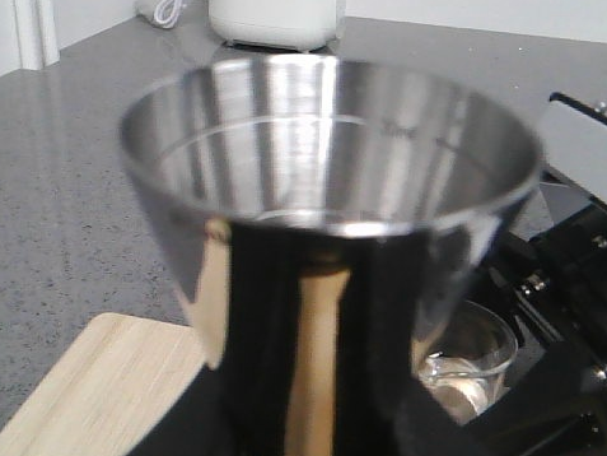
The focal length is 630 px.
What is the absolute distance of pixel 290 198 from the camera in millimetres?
100

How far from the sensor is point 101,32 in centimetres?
98.4

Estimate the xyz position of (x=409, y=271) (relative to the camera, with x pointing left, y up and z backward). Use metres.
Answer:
(-0.010, -0.004, -0.058)

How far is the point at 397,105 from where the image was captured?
0.098 m

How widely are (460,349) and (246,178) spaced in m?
0.215

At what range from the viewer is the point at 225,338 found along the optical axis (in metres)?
0.066

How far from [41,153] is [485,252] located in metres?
0.586

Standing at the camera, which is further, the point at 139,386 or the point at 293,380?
the point at 139,386

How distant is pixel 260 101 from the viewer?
0.311 ft

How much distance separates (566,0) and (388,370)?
4.378ft

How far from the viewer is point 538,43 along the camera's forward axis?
1.191 m

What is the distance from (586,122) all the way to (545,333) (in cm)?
10.0

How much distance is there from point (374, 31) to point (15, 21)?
650 millimetres

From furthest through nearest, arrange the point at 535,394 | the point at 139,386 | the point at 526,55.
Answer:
the point at 526,55
the point at 139,386
the point at 535,394

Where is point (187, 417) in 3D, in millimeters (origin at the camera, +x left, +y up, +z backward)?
(14, -24, -80)

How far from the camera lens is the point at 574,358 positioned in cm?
23.7

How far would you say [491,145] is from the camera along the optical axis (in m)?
0.087

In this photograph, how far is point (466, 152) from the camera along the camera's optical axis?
91 millimetres

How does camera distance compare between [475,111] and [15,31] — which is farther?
[15,31]

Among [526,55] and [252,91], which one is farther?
[526,55]

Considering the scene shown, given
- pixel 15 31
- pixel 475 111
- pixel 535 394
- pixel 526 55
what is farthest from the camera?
pixel 526 55

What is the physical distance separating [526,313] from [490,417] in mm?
58

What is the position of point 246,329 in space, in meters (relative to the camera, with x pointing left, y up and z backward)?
(0.006, -0.010, -0.063)
